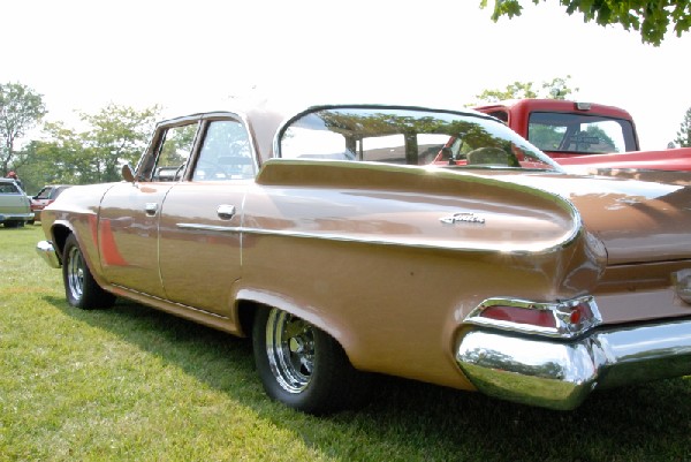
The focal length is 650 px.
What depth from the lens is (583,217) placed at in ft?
6.82

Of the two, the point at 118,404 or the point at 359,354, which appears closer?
the point at 359,354

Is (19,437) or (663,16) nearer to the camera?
(19,437)

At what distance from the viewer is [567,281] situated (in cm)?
197

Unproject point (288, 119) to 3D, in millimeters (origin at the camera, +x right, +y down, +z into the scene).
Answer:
(-281, -551, 3205)

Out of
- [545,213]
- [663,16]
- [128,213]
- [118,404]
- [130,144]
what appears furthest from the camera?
[130,144]

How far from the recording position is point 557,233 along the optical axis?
196cm

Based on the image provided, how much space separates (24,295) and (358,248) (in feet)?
14.7

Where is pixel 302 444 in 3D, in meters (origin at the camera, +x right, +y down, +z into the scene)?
(-0.17, 0.85, 2.59)

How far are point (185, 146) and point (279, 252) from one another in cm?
156

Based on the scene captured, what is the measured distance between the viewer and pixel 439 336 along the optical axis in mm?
2211

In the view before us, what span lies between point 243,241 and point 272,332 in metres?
0.45

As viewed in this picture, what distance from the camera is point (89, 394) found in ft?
10.5

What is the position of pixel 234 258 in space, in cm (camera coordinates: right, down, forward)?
(-53, 13, 310)

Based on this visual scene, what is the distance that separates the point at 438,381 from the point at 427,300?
302mm

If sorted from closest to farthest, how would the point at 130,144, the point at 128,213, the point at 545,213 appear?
the point at 545,213, the point at 128,213, the point at 130,144

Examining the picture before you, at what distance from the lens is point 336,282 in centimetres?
253

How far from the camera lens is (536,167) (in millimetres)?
3223

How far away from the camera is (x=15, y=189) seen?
20.4 metres

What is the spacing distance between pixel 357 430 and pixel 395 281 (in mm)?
779

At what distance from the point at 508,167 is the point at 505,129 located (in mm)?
496

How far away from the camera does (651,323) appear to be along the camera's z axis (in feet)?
7.09

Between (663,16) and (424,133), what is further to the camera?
(663,16)
